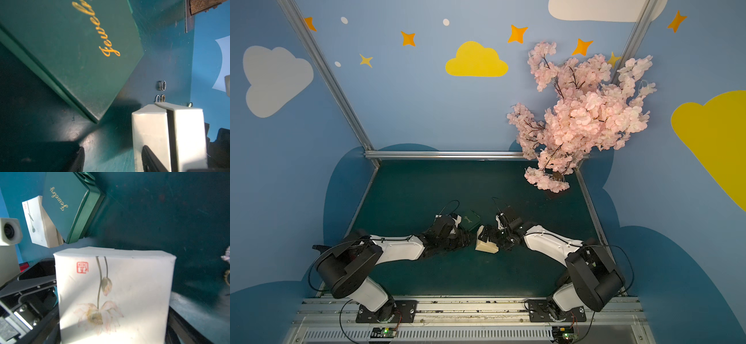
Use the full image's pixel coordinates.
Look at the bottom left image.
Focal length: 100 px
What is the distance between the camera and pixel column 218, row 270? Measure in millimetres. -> 87 mm.
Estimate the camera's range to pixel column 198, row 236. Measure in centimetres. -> 8.8 cm.
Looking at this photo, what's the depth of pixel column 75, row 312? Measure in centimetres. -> 6.9 cm.
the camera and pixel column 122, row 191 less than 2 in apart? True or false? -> False.
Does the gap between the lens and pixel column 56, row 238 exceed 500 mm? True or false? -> False.
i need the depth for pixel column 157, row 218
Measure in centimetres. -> 10.1 cm.
